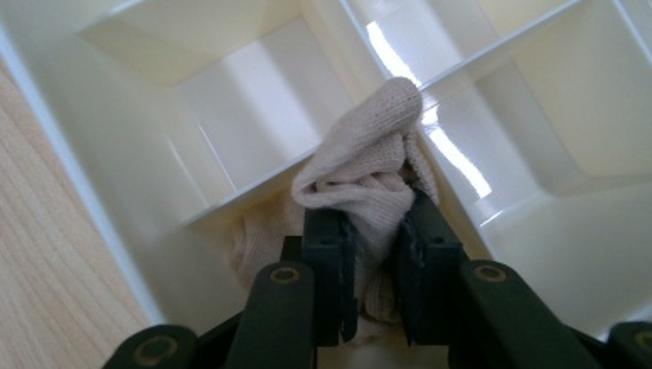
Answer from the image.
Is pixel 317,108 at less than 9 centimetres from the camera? Nope.
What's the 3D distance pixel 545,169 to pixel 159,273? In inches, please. 5.4
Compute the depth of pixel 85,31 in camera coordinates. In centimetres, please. 9.5
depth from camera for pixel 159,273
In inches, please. 2.8
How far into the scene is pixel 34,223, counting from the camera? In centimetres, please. 14.1
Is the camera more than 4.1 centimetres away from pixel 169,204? Yep.
